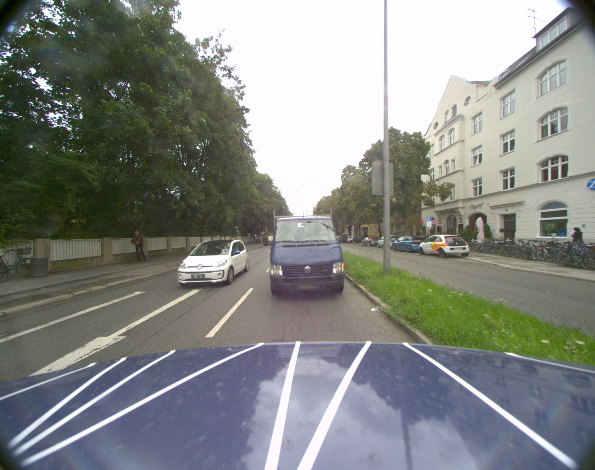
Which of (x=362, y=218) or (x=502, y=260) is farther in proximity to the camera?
(x=362, y=218)

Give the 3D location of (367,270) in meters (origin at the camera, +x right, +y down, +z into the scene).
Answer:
(2.43, 1.16, 7.37)

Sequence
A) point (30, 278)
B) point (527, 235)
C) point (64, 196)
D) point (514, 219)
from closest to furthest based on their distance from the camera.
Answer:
point (30, 278), point (64, 196), point (527, 235), point (514, 219)

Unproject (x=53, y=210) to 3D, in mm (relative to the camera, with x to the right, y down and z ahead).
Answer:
(-10072, -1107, 8581)

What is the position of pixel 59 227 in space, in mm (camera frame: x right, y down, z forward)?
(-10787, -449, 9415)

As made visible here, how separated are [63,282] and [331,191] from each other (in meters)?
46.7

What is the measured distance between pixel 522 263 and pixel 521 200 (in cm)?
1139

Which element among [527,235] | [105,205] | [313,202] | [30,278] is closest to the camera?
[30,278]

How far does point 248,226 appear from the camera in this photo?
1835 inches

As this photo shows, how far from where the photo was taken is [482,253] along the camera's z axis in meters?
15.6

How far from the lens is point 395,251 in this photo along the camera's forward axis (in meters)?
21.2

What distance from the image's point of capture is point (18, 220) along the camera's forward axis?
303 inches

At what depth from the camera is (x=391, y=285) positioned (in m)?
5.42

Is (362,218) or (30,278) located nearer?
(30,278)

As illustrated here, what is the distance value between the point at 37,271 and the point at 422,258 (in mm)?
19864

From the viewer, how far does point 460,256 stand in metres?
13.7

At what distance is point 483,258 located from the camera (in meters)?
14.1

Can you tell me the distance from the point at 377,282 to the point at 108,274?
11267mm

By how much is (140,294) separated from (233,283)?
2798mm

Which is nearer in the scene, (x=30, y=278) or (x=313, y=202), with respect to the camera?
(x=30, y=278)

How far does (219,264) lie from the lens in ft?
21.8

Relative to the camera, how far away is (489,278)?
8163 millimetres

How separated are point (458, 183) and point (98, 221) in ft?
108
